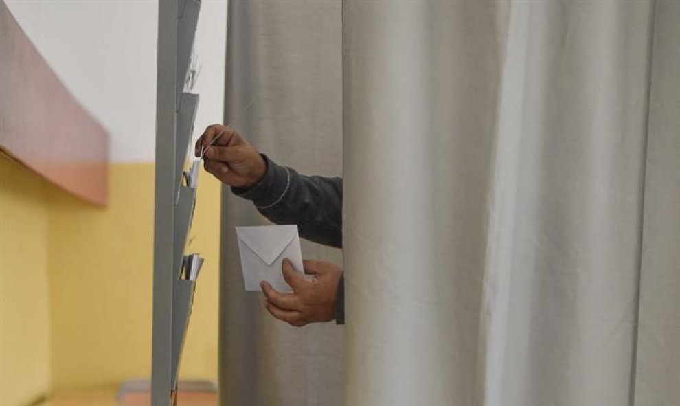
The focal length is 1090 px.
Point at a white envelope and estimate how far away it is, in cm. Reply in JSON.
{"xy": [268, 254], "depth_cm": 185.4}
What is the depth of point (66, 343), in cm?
230.5
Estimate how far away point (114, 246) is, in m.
2.41
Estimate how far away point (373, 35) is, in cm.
155.9
